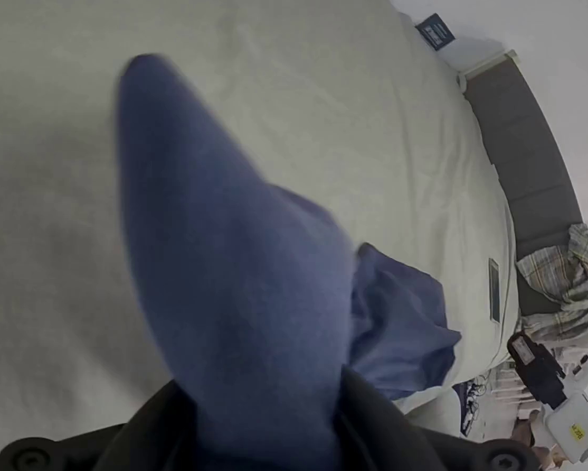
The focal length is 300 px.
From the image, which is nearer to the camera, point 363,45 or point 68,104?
point 68,104

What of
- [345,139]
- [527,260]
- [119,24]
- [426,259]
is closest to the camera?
[119,24]

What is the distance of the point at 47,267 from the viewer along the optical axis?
130 mm

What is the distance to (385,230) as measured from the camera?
365 mm

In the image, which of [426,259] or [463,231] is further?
[463,231]

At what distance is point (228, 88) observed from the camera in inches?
9.38

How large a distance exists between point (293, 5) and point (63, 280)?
0.435 metres

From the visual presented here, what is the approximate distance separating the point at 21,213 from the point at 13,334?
69 millimetres

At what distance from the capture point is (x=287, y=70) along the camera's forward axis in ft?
0.981

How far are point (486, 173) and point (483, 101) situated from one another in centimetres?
45.5

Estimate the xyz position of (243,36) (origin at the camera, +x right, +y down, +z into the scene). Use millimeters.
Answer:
(-49, -206, 263)

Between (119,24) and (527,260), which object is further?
(527,260)

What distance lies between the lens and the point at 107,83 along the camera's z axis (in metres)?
0.166

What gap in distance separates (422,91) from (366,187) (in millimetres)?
461

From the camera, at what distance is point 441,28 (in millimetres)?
983

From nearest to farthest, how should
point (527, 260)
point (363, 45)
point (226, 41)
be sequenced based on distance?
point (226, 41)
point (363, 45)
point (527, 260)

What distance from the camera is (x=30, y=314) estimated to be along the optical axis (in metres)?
0.119

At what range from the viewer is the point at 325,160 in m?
0.308

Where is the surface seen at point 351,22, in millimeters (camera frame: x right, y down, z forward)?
(118, -397, 471)

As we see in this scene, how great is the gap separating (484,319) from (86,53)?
821mm

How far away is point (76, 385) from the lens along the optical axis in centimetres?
12.8

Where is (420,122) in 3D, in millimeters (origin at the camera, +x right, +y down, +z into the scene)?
(262, -223, 551)

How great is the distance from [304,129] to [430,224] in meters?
0.288
